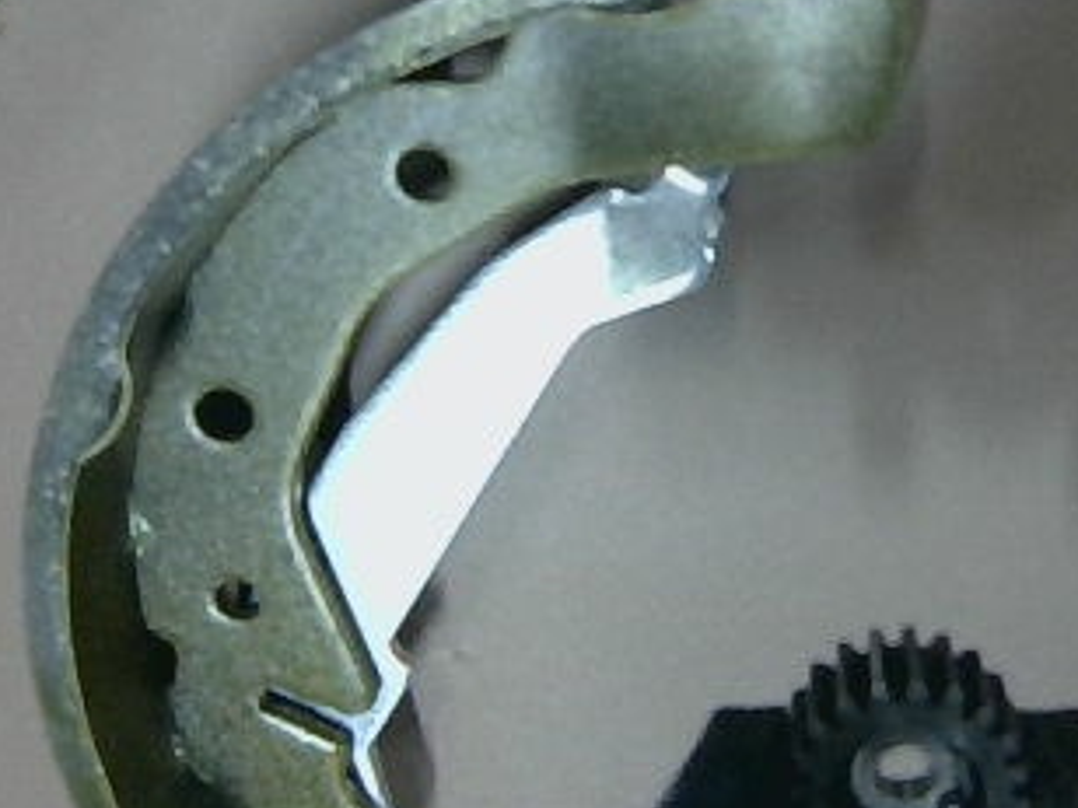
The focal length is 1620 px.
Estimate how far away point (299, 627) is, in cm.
20.7
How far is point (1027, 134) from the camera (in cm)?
19.5
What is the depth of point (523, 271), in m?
0.19
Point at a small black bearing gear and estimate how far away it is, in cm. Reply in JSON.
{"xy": [908, 729], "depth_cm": 14.7}
